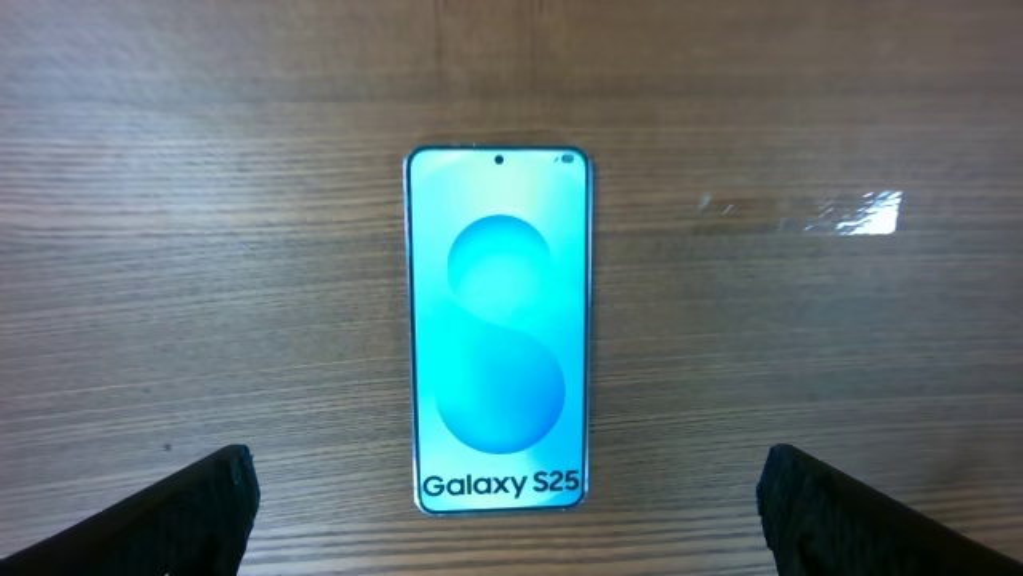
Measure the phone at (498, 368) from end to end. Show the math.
True size: about 14.5 cm
Opposite edges: (498, 148), (498, 509)
Size in the image = 509 - 148 = 361 px
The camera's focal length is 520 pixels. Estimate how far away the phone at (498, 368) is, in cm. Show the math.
Distance = focal length * true size / size in the image = 520 * 14.5 / 361 = 20.9 cm
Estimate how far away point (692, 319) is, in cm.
21.8
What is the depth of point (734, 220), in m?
0.21
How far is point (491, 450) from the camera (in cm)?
21.0
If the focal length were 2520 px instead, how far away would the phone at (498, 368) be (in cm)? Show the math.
Distance = focal length * true size / size in the image = 2520 * 14.5 / 361 = 101.2 cm
